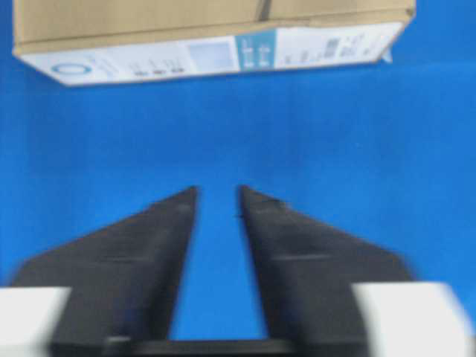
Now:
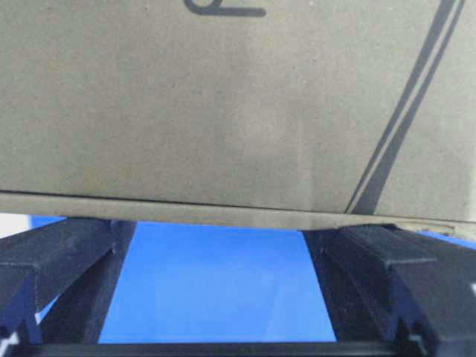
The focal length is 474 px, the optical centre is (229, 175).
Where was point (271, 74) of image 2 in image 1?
out of view
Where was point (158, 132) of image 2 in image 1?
out of view
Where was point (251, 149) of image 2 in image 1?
out of view
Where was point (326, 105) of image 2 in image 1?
out of view
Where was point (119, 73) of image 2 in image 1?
out of view
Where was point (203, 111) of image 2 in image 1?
out of view
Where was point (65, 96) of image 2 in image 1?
out of view
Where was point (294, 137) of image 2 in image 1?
out of view
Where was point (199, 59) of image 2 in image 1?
out of view
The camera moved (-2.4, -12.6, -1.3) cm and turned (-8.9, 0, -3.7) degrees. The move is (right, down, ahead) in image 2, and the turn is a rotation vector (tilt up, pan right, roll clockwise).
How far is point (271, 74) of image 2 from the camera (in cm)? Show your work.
In image 1: out of view, so can't triangulate
Estimated depth ≈ 11.0 cm
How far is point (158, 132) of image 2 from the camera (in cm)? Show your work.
In image 1: out of view, so can't triangulate
Estimated depth ≈ 11.3 cm
